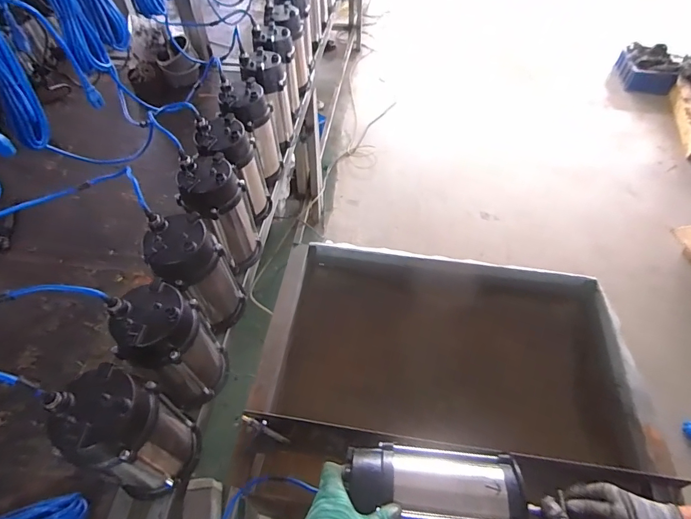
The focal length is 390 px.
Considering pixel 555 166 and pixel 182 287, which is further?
pixel 555 166

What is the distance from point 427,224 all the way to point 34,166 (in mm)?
1630

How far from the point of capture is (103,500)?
2.132ft

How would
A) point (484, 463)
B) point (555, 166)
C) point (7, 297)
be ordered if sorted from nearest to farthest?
point (7, 297) < point (484, 463) < point (555, 166)

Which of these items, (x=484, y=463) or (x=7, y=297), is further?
(x=484, y=463)

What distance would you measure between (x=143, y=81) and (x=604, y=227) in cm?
200.3

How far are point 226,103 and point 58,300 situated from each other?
602 mm

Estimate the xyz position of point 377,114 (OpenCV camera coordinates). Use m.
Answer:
(0.201, -0.924, 2.521)

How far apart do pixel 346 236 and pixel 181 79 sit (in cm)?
102.9

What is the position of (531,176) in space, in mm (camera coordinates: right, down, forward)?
(954, -428, 2048)

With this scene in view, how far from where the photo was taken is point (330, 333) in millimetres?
981

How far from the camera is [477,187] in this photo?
2.104 meters

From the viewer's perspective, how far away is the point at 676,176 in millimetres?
2153

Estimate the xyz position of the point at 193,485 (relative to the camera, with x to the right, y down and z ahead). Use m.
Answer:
(-0.464, 0.684, 1.192)

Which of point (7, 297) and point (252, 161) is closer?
point (7, 297)

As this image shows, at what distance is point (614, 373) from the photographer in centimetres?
81.8

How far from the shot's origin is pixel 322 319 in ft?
3.202

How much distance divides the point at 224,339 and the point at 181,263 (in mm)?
231

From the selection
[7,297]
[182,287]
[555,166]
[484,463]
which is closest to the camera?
[7,297]

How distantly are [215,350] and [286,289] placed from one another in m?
0.208

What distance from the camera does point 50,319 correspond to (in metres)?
0.867

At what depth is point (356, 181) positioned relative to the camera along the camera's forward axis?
86.79 inches

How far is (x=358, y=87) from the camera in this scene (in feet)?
8.881
